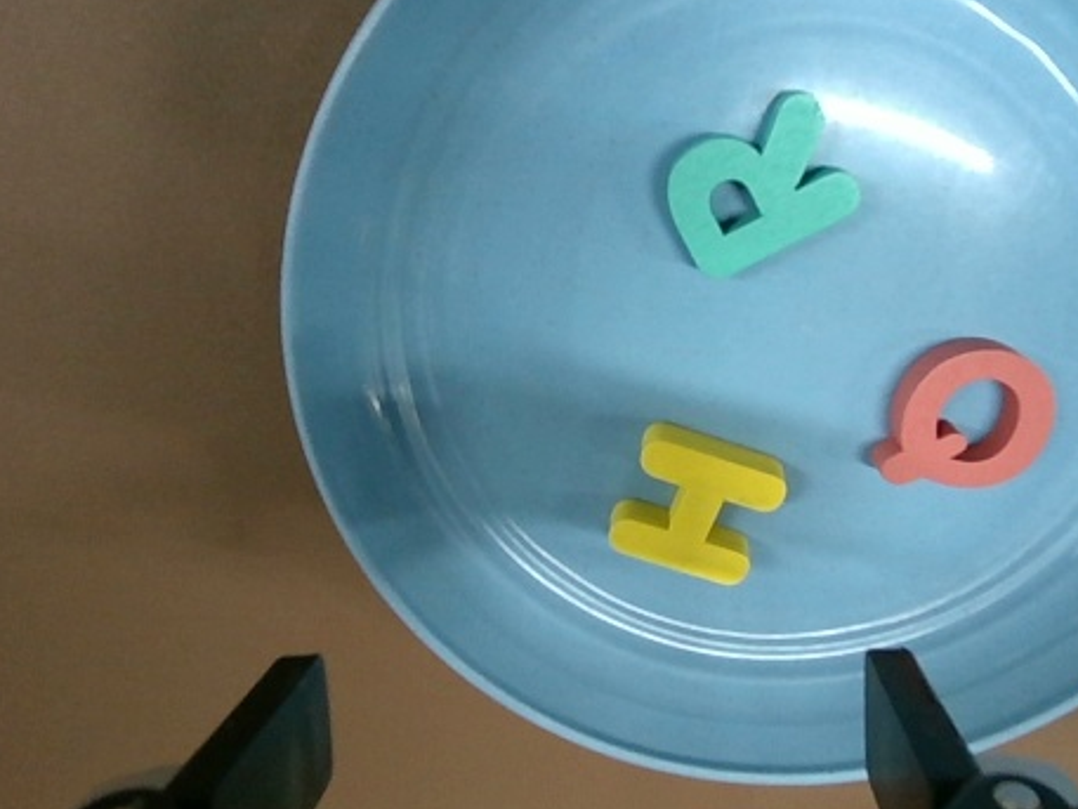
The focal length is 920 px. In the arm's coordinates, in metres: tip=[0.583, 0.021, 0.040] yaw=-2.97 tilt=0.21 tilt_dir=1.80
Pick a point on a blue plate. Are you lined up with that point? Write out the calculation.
Blue plate: pixel (489, 185)
Going straight down, the gripper lands at: (605, 548)
Gap right in the image ≈ -0.020 m
Gap up in the image ≈ 0.081 m
Image right, in the arm's axes = (cos(yaw), sin(yaw)) = (cos(-2.97), sin(-2.97)) = (-0.985, -0.171)
Image up, in the arm's axes = (-sin(yaw), cos(yaw)) = (0.171, -0.985)
Move = gap right × image right + gap up × image up = -0.020 × (-0.985, -0.171) + 0.081 × (0.171, -0.985) = (0.034, -0.076) m
Goal = tip + move = (0.583, 0.021) + (0.034, -0.076) = (0.617, -0.055) m
Length of the move = √(0.034² + (-0.076)²) = 0.083 m
Lined up (within 0.02 m)? 0.083 ≥ 0.02, so no
